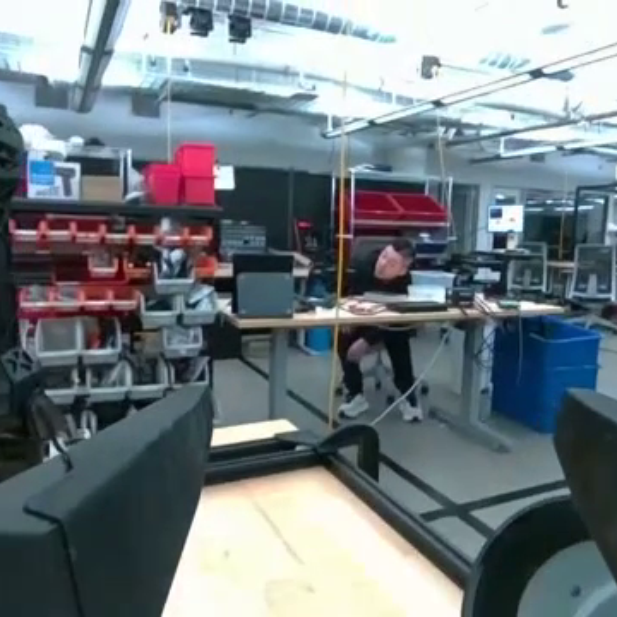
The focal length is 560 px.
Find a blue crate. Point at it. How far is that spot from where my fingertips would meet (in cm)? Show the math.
Where the fingertips would meet: at (380, 406), depth ≈ 10.9 cm
Blue crate: at (554, 367), depth ≈ 298.3 cm
Forward = object depth − fingertip depth = 298.3 − 10.9 = 287.4 cm
Right of the fingertips ≈ 121.9 cm
Down from the fingertips ≈ 28.1 cm
Distance = √(forward² + right² + down²) = √(287.4² + 121.9² + 28.1²) = 313.4 cm
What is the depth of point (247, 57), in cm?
453.2
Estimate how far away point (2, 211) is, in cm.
54.3
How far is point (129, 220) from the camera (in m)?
2.136
